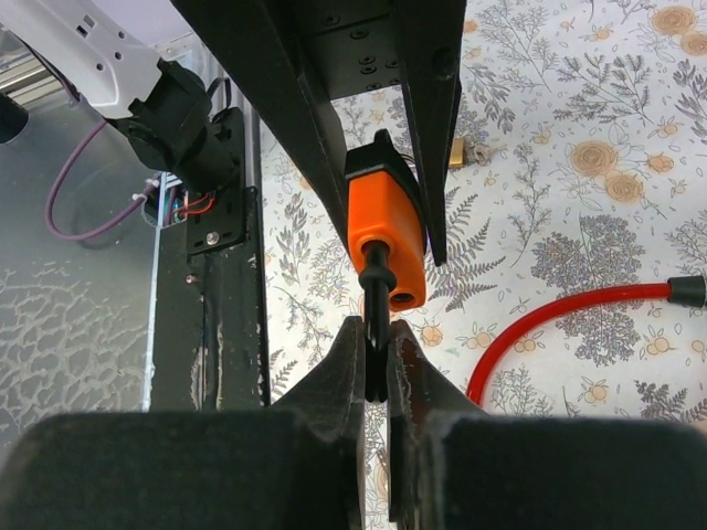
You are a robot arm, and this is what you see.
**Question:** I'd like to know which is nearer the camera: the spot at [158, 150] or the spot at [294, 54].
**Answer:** spot at [294, 54]

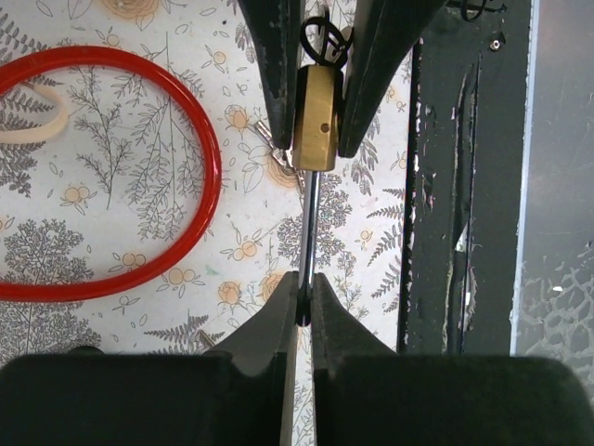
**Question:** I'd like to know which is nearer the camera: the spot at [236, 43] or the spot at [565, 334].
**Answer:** spot at [236, 43]

